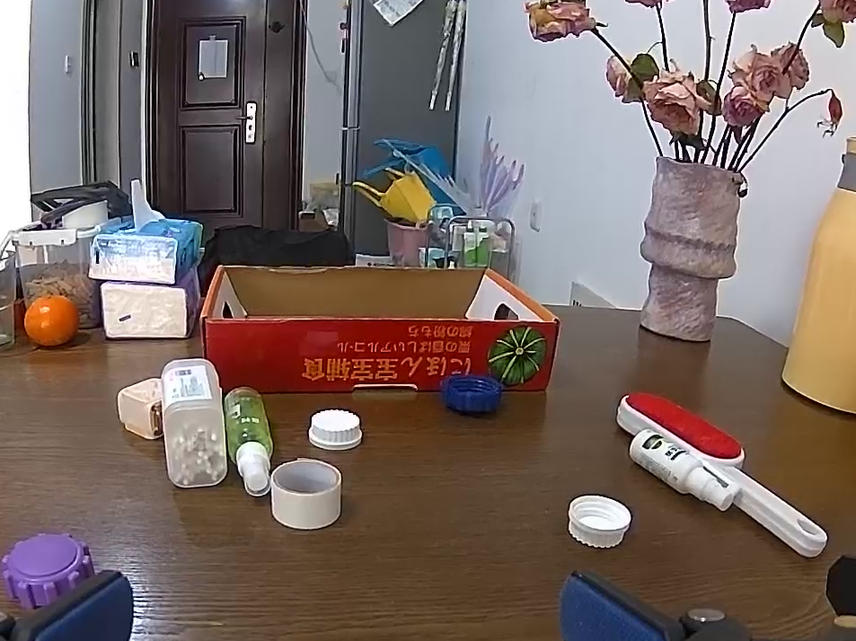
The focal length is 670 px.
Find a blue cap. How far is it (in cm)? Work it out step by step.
Location: (472, 394)
Opposite edges: (440, 395), (502, 395)
Size in pixels = 502 − 440 = 62 px
Physical size ≈ 5.3 cm
Depth = focal length × physical size ÷ size in pixels = 670 × 5.3 ÷ 62 = 57.3 cm
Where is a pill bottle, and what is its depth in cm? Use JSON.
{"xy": [193, 424], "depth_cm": 43.2}
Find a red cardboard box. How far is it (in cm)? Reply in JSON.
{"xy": [384, 352], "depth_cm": 59.4}
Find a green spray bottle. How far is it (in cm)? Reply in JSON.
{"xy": [247, 437], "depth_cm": 46.5}
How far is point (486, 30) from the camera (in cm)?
251.3
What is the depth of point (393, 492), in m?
0.46
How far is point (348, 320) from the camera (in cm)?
57.6
